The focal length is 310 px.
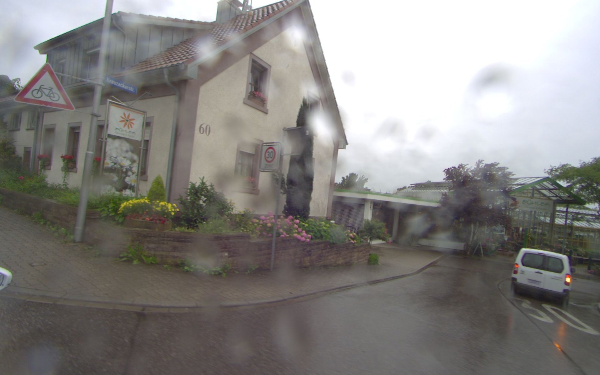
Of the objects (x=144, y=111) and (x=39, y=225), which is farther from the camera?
(x=144, y=111)

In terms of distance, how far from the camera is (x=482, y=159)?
2267 centimetres

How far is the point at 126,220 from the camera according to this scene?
6.16m

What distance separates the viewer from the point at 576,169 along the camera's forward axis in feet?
79.4

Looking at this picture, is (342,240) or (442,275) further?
(442,275)

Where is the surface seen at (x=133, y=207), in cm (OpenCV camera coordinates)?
(-349, 24, 642)

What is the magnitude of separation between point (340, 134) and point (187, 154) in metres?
9.01

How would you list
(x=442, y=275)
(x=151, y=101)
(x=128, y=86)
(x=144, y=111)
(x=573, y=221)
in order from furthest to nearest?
(x=573, y=221) > (x=442, y=275) > (x=151, y=101) > (x=144, y=111) > (x=128, y=86)

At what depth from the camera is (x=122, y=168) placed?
7930 mm

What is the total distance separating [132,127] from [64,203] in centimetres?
237

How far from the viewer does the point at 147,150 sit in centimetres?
950

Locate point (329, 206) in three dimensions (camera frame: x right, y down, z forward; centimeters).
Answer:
(143, 53, 1560)

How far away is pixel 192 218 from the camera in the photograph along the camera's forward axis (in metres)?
7.65

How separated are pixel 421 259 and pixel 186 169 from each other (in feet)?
47.1

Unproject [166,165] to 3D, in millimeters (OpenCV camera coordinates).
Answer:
(-3754, -804, 8570)

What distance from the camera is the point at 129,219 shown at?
6.14m

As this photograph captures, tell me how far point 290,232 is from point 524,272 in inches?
366

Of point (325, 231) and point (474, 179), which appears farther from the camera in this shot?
point (474, 179)

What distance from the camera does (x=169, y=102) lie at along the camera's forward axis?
865 cm

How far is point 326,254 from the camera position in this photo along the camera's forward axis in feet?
32.2

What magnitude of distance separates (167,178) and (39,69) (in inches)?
143

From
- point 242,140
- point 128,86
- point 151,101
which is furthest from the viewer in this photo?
point 242,140

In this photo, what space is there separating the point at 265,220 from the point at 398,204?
61.3 ft
